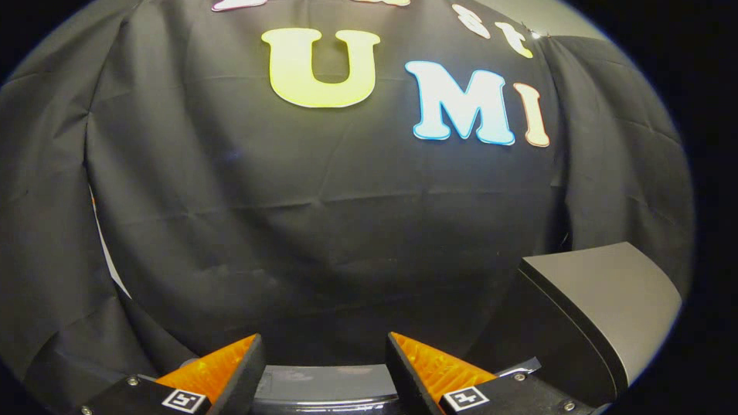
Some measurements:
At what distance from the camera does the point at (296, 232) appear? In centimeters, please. 61.5 centimeters
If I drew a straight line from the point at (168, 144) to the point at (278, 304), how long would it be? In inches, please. 22.5 inches
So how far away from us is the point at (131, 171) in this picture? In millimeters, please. 386 millimeters
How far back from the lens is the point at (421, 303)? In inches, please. 30.6 inches
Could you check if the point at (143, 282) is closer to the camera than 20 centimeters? Nope
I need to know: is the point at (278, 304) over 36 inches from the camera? Nope
